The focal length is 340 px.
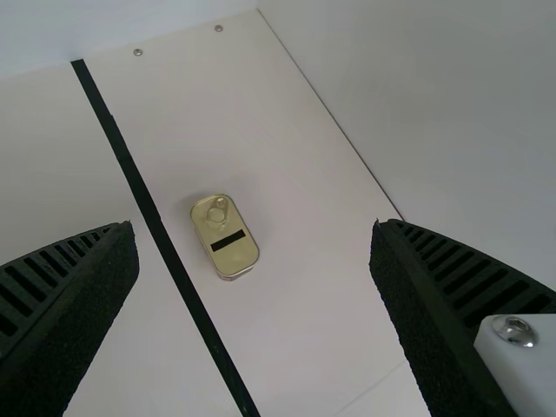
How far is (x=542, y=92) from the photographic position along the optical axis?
279mm

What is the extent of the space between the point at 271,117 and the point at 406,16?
0.235 metres

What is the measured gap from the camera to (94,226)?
433 millimetres

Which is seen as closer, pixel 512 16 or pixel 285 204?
pixel 512 16

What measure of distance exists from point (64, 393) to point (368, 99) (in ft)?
1.521

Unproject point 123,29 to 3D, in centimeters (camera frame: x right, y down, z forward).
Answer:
(-23.7, -27.2, 51.6)

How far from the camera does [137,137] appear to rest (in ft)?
1.596

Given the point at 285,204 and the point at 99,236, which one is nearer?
the point at 99,236

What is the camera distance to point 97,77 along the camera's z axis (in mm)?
512

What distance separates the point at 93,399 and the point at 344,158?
443 millimetres

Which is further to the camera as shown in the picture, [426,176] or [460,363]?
[426,176]

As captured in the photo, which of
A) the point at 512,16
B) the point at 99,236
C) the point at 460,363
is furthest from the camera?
the point at 512,16

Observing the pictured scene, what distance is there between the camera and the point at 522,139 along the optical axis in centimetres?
30.8

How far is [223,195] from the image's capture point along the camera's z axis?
42.3cm

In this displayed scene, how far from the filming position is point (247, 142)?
1.671 ft

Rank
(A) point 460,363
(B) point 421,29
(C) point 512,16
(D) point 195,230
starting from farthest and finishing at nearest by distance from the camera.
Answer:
1. (D) point 195,230
2. (B) point 421,29
3. (C) point 512,16
4. (A) point 460,363

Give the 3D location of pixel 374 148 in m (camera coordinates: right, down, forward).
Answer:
(0.139, -0.086, 0.494)

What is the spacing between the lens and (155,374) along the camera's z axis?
38.4 centimetres

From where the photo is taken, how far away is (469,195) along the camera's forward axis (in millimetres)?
383

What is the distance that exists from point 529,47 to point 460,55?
0.062 metres

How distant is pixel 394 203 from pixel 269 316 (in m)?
0.245

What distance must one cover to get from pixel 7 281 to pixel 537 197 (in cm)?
39.1

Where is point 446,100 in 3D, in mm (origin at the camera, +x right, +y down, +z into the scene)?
(178, -114, 360)
